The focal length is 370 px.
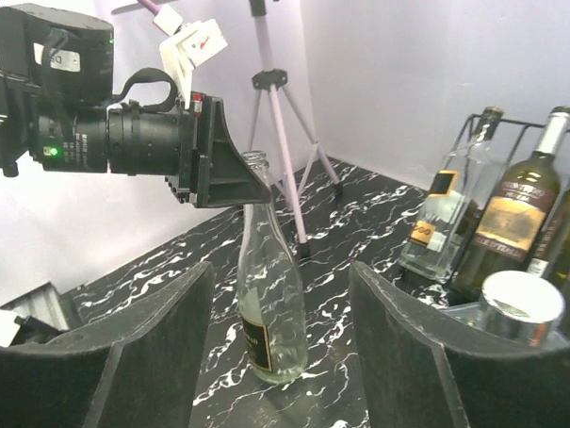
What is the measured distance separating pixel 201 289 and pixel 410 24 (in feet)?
2.438

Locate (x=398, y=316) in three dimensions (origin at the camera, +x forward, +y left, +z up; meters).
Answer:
(0.090, -0.028, -0.025)

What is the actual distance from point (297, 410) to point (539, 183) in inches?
17.10

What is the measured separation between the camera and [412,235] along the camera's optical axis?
58.6 centimetres

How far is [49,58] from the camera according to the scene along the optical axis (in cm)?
25.1

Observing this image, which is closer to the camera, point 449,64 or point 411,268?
point 411,268

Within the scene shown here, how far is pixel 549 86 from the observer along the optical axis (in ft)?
1.874

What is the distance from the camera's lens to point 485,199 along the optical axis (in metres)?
0.553

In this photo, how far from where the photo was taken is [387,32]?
747mm

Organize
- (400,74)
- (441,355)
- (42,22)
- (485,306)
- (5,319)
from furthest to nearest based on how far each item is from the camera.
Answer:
(400,74) → (5,319) → (42,22) → (485,306) → (441,355)

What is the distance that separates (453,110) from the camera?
0.708m

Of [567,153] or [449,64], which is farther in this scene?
[449,64]

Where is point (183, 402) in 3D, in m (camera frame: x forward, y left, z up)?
(0.105, 0.030, -0.054)

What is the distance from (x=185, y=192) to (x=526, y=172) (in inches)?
18.02

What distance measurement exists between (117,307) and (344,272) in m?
0.413

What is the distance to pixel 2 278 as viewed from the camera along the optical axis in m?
0.684

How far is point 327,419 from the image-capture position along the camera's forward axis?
0.441 metres

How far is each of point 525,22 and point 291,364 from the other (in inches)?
23.96

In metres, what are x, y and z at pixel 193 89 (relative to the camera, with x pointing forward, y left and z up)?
(0.790, 0.195, 0.265)

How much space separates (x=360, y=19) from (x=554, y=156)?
481 mm

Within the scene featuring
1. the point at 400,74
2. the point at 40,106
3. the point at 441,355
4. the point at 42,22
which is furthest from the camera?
the point at 400,74

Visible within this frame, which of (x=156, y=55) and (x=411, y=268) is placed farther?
(x=156, y=55)

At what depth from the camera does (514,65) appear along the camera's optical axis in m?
0.596
